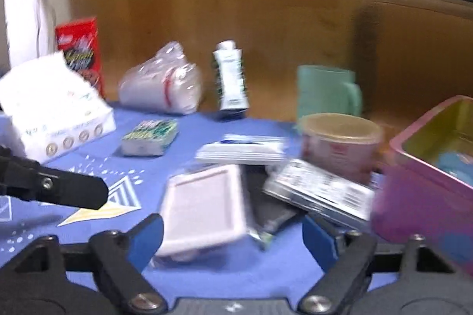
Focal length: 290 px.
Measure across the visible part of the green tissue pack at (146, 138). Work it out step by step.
Actual size ~ 6.8 cm
Opposite edges: (121, 139), (175, 137)
Size in pixels = sqrt((175 - 121)**2 + (139 - 137)**2) = 54 px
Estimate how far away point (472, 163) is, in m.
0.210
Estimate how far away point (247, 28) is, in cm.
48.5
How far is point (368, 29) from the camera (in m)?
0.381
